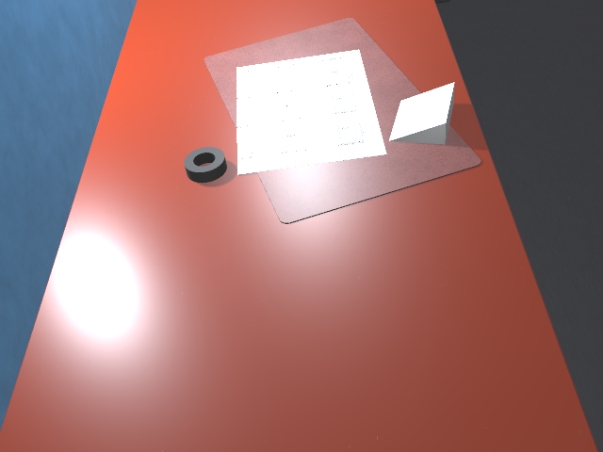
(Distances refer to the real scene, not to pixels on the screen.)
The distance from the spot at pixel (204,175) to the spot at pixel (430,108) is 33.3 centimetres.
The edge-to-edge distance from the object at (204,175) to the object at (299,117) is 1.5 centimetres.
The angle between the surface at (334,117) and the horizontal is 0 deg.
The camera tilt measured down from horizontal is 42 deg.
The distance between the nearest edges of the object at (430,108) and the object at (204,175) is 23.3 centimetres.
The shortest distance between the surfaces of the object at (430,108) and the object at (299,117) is 0.8 centimetres.
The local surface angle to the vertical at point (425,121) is 65 deg.
